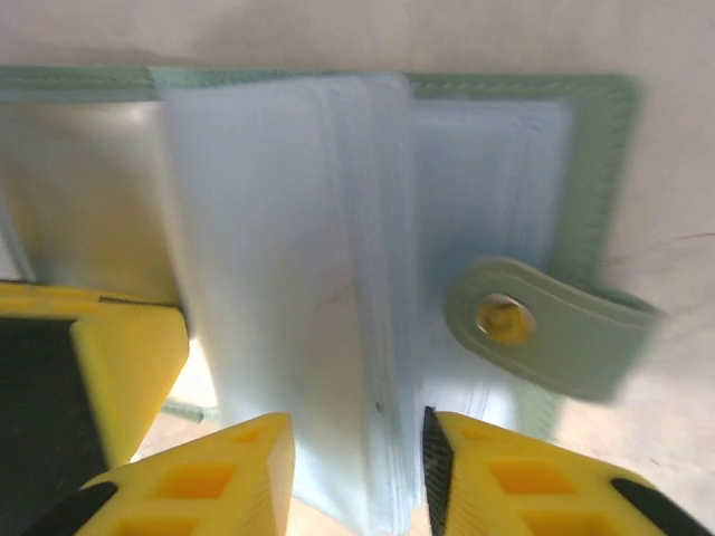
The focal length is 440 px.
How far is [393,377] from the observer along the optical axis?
0.354 feet

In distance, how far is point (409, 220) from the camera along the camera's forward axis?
9.2 cm

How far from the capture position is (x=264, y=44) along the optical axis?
0.095 m

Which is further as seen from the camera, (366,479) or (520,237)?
(366,479)

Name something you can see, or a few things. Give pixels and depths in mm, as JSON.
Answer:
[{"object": "small brass-coloured stud", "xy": [501, 318], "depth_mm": 90}]

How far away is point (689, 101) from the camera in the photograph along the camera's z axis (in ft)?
0.254

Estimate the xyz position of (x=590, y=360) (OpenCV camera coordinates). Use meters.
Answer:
(0.048, 0.018, 0.087)

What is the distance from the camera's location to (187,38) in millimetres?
99

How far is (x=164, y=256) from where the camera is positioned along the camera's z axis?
0.120 metres

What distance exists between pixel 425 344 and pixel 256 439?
0.147ft

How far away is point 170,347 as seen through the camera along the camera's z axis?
11.6 cm

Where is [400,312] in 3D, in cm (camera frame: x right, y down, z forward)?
(1.1, 1.0, 10.0)

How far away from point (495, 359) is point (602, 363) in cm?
2.1

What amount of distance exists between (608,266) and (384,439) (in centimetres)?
6.9

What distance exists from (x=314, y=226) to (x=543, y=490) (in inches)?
2.58

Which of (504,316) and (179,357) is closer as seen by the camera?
(504,316)

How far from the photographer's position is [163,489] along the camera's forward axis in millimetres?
65

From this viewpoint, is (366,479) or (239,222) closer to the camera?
(239,222)
